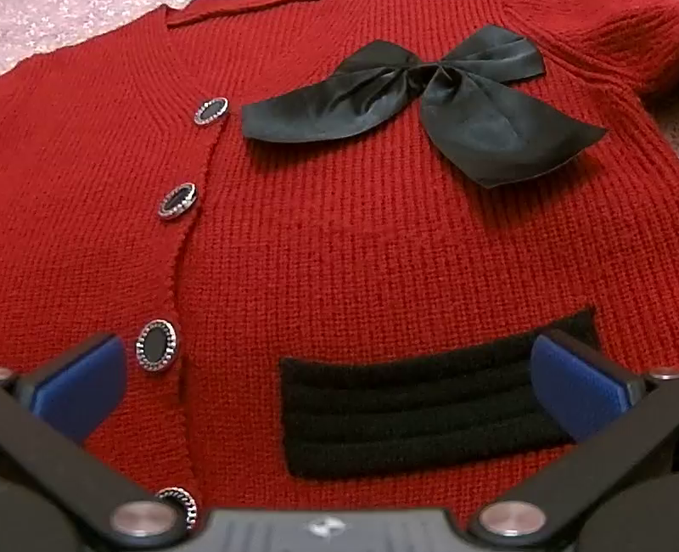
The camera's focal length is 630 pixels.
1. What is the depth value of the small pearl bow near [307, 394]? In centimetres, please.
Small pearl bow not found
2. I'd like to know which is nearer the camera: the surface at [64, 176] or the surface at [0, 92].
The surface at [64, 176]
3. Need depth of the bow near [430, 103] from the camera. In centimetres, please.
29.1 cm
